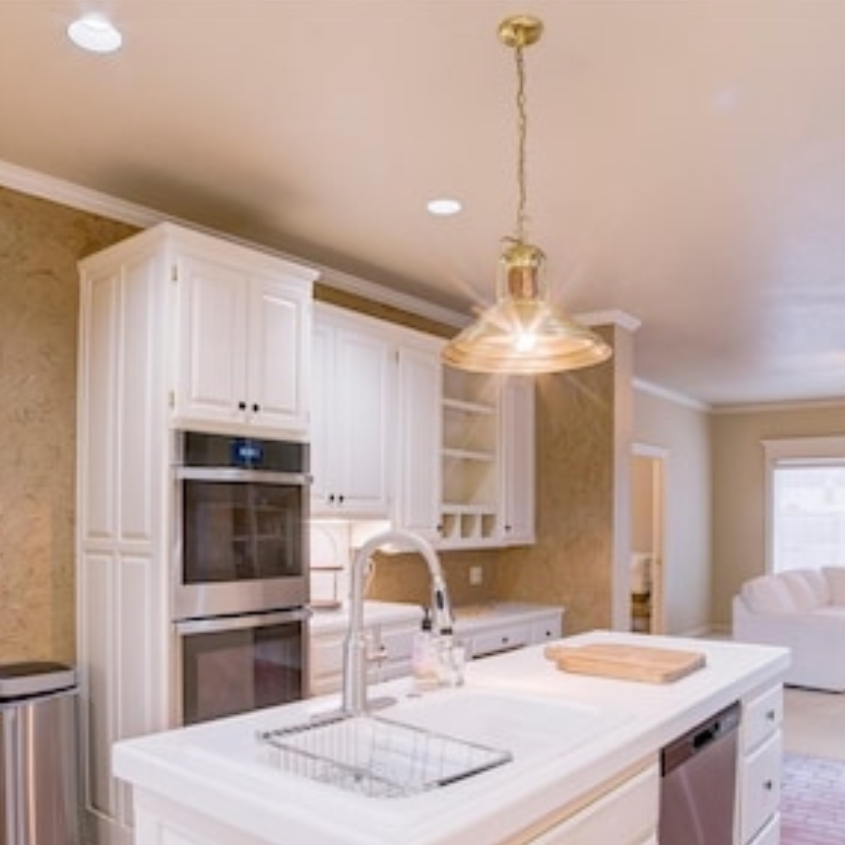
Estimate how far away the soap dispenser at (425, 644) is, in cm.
216.6
